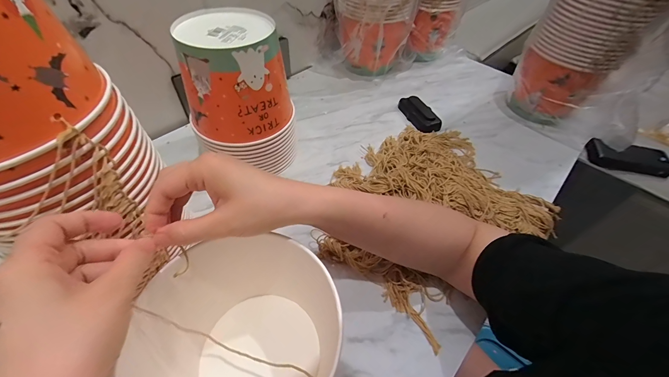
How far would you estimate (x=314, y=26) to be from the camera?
0.684 m

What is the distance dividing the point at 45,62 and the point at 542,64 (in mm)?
703

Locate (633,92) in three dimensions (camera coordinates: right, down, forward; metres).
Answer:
(0.537, -0.173, 0.519)

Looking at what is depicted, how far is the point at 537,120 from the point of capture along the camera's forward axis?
0.620 m

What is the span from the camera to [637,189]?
62.4cm

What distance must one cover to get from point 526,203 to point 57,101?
58.3cm

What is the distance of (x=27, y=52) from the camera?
18.9cm

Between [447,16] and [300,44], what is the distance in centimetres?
36.3

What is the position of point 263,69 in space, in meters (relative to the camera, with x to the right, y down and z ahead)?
(-0.092, -0.155, 0.376)

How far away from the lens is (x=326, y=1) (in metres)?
0.670

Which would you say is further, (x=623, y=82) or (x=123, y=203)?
(x=623, y=82)

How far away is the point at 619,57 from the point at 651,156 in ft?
1.034

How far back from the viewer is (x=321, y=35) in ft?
2.332

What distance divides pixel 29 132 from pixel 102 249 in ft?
0.308

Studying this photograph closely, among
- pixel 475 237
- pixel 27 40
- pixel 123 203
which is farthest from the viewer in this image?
pixel 475 237

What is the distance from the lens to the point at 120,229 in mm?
286

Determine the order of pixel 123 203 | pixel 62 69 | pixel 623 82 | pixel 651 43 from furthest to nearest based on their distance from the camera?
pixel 623 82 → pixel 651 43 → pixel 123 203 → pixel 62 69

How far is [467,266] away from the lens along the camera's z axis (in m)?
0.334

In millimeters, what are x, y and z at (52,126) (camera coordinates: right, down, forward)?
(-203, -44, 208)

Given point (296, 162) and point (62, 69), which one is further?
point (296, 162)

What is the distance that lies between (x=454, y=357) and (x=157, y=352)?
308 millimetres

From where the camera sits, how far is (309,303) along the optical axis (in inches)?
14.07

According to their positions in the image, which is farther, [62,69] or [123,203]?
[123,203]
